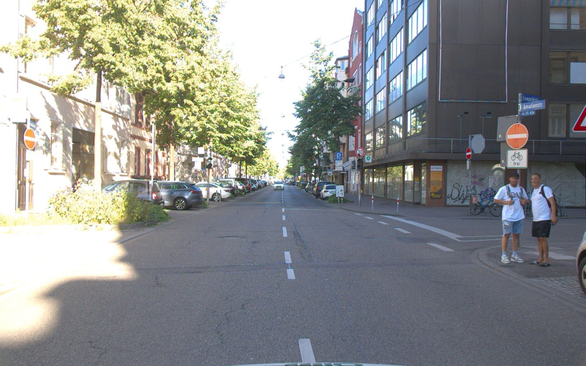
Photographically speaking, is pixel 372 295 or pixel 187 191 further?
pixel 187 191

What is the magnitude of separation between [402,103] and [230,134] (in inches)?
638

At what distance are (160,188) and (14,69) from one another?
7.48 metres

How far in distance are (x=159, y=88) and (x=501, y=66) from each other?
19980 millimetres

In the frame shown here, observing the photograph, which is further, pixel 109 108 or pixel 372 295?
pixel 109 108

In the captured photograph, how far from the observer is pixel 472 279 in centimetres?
807

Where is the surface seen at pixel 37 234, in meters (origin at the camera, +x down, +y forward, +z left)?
(1.44, 13.75, 7.26)

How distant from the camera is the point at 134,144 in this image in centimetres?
3694

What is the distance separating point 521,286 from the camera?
7.62 metres

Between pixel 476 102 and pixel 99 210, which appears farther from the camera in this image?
pixel 476 102

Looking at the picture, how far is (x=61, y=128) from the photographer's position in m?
24.9

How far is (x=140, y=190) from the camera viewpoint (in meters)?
16.5

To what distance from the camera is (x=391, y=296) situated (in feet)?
22.1

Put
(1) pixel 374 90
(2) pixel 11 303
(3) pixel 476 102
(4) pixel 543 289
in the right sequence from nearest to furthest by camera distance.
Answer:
1. (2) pixel 11 303
2. (4) pixel 543 289
3. (3) pixel 476 102
4. (1) pixel 374 90

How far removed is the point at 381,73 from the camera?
44666 millimetres

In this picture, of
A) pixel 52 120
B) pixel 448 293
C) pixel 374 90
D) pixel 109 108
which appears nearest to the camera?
pixel 448 293

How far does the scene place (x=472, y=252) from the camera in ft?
37.0

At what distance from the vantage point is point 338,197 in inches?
1519

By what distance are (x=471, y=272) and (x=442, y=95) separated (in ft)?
73.5

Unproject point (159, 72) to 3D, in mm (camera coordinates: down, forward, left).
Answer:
(-5730, 27624, 7758)

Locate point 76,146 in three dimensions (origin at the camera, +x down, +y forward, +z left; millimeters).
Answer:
(-1877, 28605, 12852)

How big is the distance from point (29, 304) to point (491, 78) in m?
28.7

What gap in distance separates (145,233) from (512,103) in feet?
78.1
